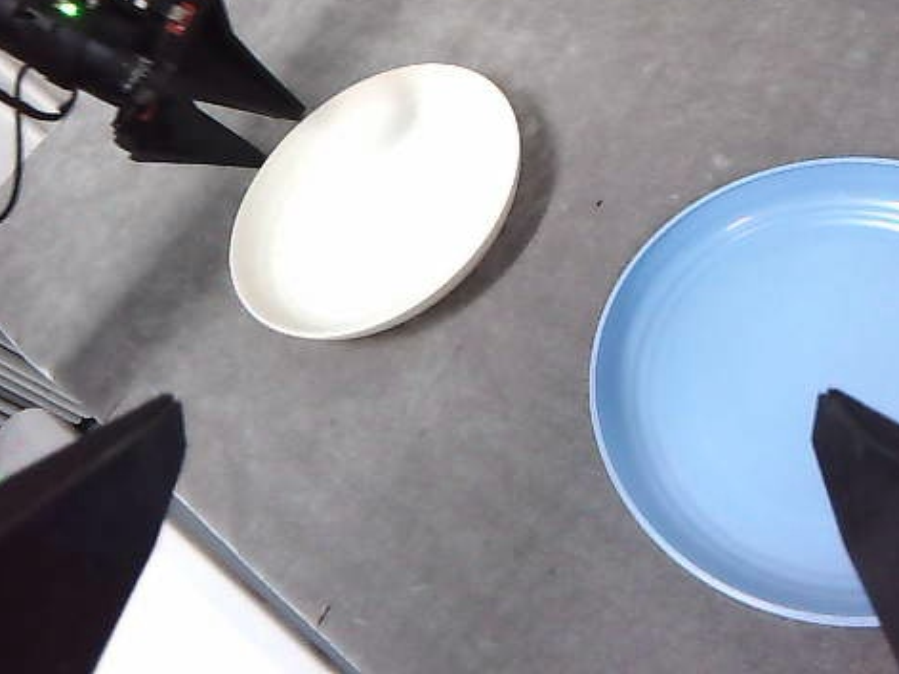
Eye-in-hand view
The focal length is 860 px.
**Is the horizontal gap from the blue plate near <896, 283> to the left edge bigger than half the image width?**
yes

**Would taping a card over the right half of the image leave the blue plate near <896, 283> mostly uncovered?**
no

